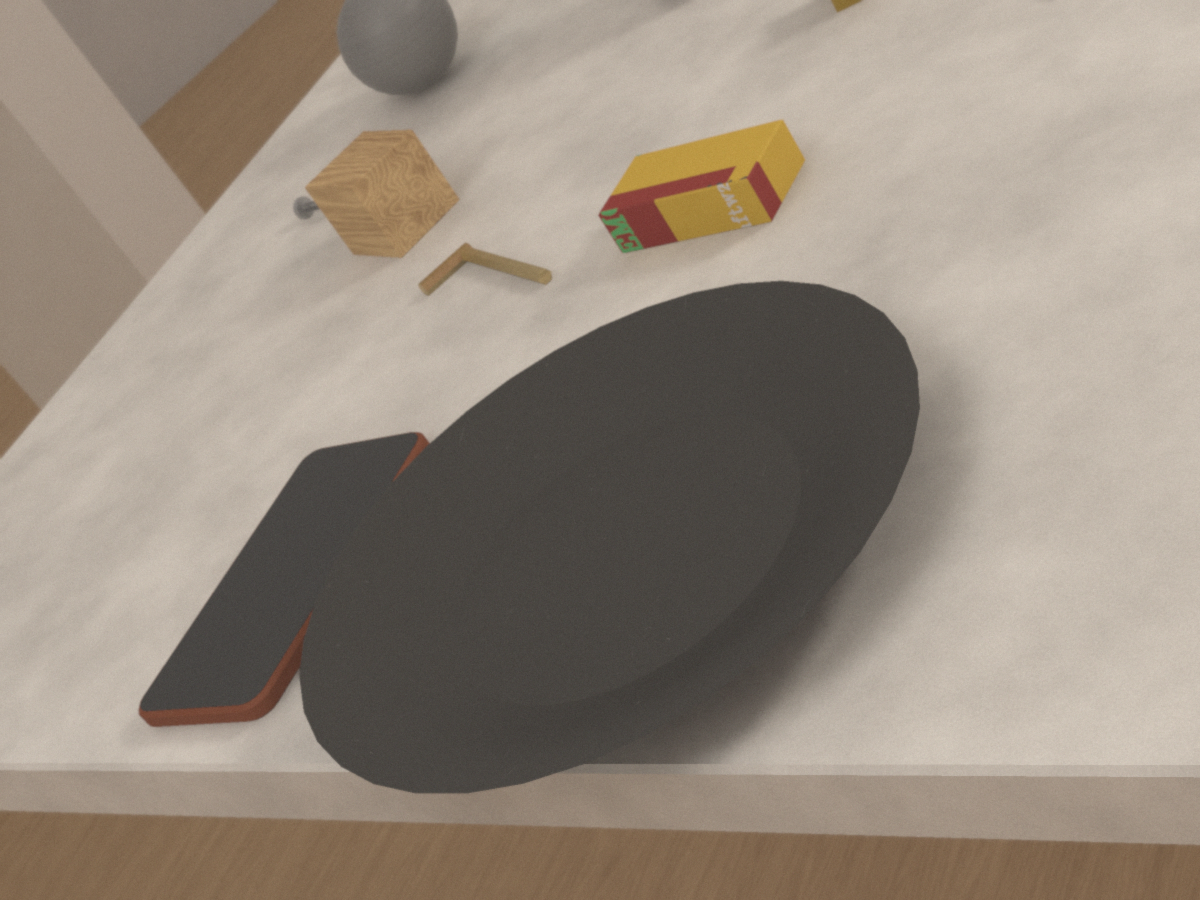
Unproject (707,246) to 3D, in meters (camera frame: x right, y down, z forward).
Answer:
(0.043, -0.081, 0.757)

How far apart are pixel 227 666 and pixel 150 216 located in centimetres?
146.4

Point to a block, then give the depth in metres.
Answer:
[382,193], 0.895 metres

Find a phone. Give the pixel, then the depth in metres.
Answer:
(274, 589), 0.712 metres

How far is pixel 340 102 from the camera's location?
1.13 metres

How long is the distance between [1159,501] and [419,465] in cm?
28.4

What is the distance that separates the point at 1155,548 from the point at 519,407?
268mm

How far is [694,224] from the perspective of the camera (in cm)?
76.1

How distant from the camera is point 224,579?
738mm

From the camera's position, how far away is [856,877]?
140.8cm

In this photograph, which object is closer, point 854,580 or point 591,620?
point 854,580

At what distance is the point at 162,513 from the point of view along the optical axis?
0.83 m

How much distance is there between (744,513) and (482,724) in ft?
0.34

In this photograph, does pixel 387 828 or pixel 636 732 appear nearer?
pixel 636 732

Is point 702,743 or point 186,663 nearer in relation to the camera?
point 702,743

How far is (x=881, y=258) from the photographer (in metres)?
0.68

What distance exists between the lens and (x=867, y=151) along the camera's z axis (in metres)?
0.75

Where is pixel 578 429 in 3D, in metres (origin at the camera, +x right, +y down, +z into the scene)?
(-0.008, -0.007, 0.684)

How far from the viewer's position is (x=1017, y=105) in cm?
71.3
